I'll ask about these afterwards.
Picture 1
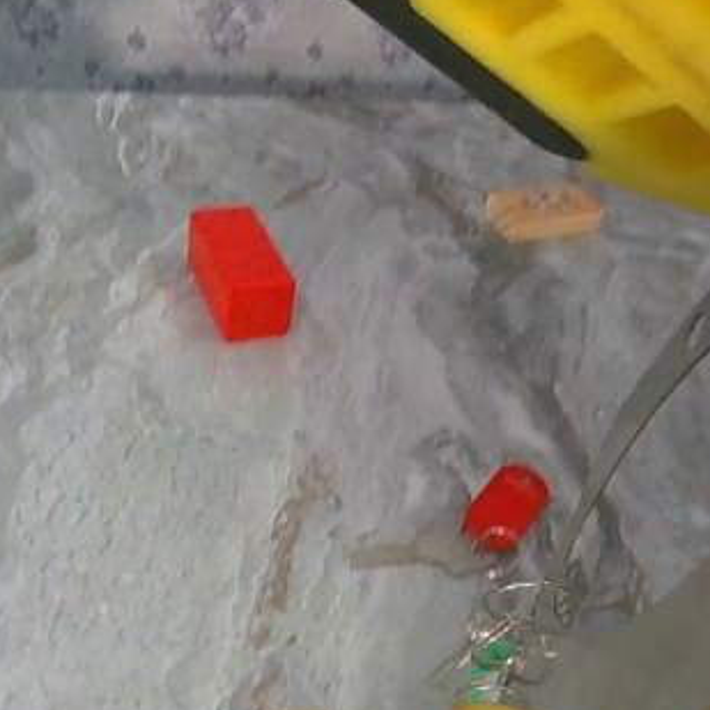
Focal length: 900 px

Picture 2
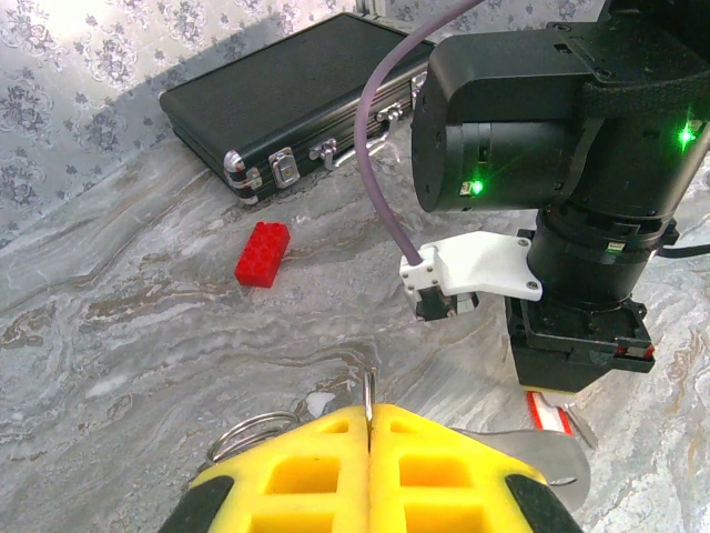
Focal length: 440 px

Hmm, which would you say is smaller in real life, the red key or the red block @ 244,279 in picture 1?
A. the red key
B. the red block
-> A.
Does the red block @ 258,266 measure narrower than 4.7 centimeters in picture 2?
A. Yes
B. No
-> A.
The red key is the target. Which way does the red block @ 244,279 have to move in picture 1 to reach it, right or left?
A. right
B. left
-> A.
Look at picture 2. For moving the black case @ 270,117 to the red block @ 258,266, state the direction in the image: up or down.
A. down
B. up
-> A.
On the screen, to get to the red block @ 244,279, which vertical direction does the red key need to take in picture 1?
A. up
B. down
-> A.
